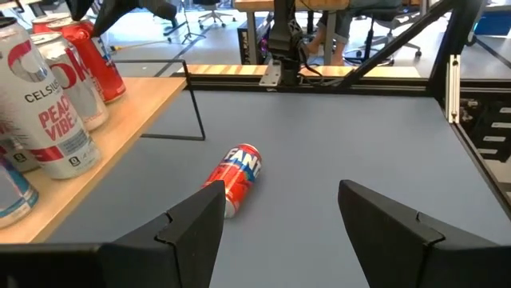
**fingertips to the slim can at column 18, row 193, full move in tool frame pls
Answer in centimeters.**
left 23.2 centimeters, then down 6.6 centimeters, then forward 11.0 centimeters

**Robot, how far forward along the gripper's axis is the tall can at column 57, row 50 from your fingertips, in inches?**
~8.5 inches

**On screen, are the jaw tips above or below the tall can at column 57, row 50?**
below

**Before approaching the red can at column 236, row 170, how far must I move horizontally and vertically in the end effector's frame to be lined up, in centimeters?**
left 4.4 centimeters, then down 11.5 centimeters

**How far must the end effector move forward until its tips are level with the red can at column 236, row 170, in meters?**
~0.263 meters

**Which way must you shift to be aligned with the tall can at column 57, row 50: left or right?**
left

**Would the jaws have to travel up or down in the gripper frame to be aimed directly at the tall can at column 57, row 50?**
up

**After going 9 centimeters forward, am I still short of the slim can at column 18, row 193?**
yes

